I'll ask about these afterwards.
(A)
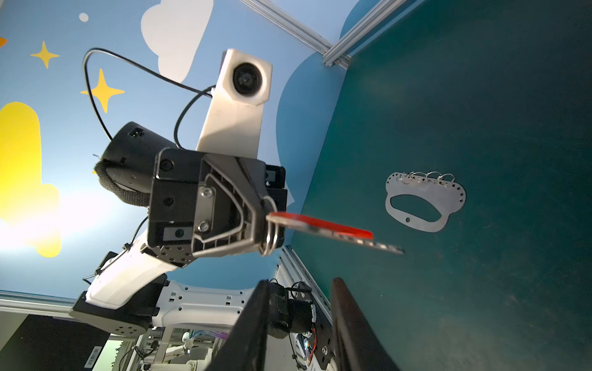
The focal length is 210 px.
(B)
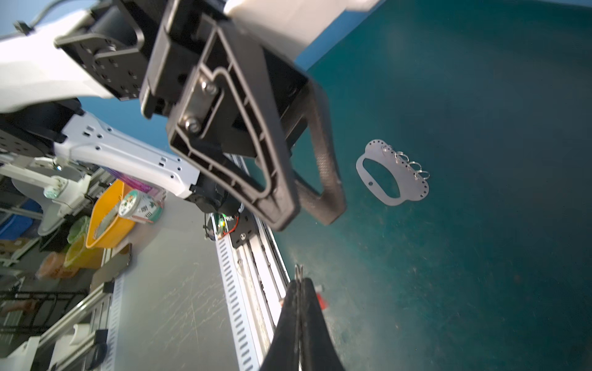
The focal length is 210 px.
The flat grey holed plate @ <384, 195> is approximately 9.6 centimeters in width.
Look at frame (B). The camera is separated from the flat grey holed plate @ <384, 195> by 38.8 centimeters.
